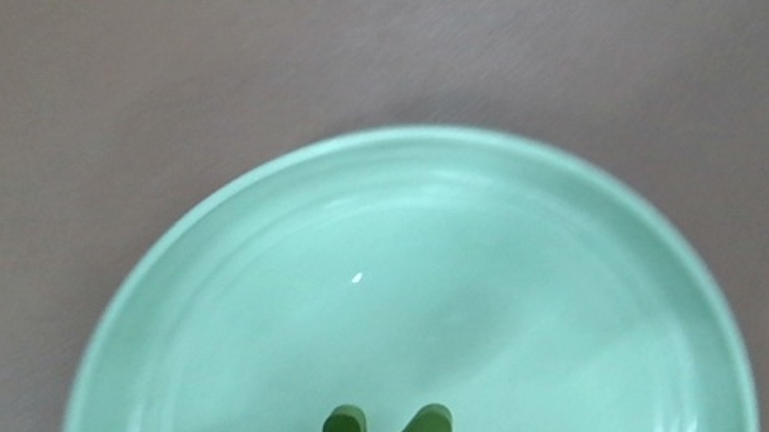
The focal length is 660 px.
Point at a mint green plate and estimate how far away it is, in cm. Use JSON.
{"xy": [388, 272], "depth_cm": 20.1}
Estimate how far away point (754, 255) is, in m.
0.21
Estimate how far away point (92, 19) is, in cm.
19.0
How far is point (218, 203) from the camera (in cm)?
17.3
